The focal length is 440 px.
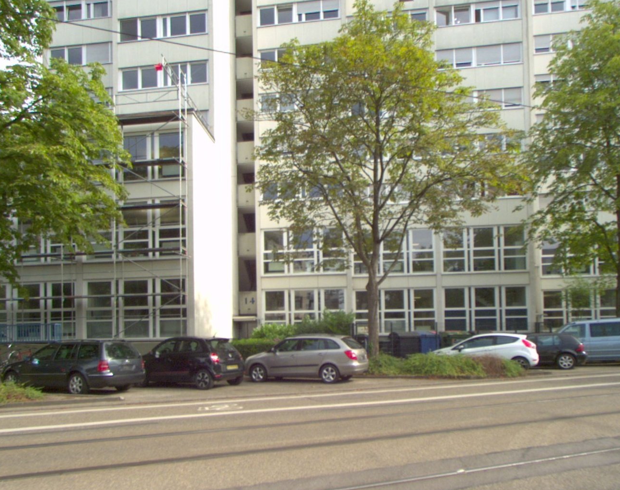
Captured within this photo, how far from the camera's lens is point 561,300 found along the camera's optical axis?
109 ft

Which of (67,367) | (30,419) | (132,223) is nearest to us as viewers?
(30,419)

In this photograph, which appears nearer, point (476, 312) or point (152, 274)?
point (152, 274)

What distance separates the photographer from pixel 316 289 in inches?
1054

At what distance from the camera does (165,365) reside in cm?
1231

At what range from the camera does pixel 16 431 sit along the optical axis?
7283mm

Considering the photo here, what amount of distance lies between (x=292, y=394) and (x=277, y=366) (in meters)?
1.74

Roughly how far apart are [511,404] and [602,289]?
661 inches

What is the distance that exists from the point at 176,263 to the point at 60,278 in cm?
577

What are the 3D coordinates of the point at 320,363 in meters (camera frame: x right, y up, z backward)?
(0.31, -3.77, -13.44)

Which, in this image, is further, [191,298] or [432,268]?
[432,268]

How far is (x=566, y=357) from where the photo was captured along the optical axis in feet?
53.3

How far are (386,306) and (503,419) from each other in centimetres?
2329

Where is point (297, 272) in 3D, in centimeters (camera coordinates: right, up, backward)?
(-80, -172, -2636)

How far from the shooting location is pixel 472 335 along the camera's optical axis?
87.0 ft

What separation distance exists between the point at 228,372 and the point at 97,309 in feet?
36.4

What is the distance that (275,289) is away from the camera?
86.9 feet

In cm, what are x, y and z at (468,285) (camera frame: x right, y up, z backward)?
(970, -259, -2703)

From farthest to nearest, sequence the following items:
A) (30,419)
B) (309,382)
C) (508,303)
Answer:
(508,303) → (309,382) → (30,419)

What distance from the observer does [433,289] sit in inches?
1070

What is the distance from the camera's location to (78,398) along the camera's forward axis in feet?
33.5

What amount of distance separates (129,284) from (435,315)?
18620 mm

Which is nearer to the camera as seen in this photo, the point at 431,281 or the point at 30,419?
the point at 30,419
